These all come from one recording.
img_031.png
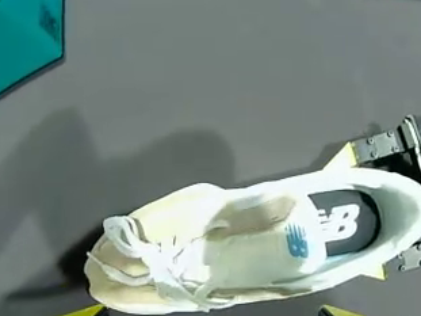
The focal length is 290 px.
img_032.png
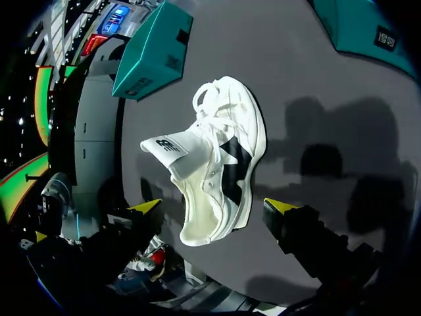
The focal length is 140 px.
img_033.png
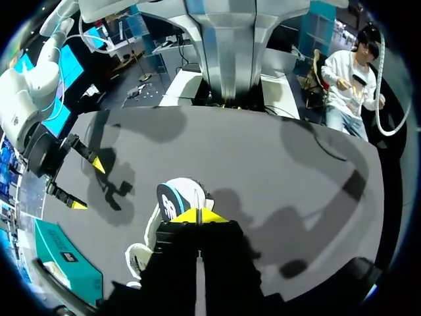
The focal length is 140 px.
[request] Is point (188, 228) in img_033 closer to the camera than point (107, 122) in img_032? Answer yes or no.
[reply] Yes.
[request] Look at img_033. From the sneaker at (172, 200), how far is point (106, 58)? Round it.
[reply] 306 centimeters.
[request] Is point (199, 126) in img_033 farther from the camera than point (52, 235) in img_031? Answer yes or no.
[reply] Yes.
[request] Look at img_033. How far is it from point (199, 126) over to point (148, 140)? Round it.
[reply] 16 centimeters.
